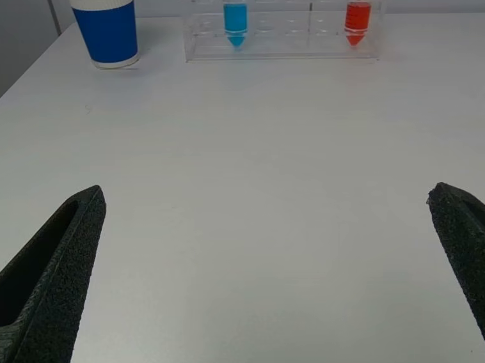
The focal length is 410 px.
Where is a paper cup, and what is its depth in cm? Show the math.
Location: (103, 5)
Endpoints: (79, 26), (134, 21)
Apparent size = √((134 − 79)² + (26 − 21)²) = 55 px
Actual size ≈ 6.5 cm
Distance from the camera = focal length × actual size ÷ apparent size = 410 × 6.5 ÷ 55 = 48.5 cm
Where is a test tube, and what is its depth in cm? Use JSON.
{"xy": [233, 19], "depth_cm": 50.7}
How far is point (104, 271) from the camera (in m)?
0.280
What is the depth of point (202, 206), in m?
0.325
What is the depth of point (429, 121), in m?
0.411
